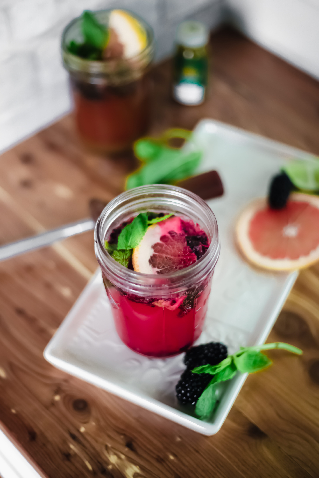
Between the lemon wedge in background jar at (128, 32) and the mint sprig at (231, 368), the distance is 30.7 cm.
The true width of the whole blackberry at (205, 354) is 2.4 cm.
From the lens, the clear glass jar at (157, 295) is about 43.6 cm away.
The true width of the clear glass jar at (157, 295) is 7.8 cm.
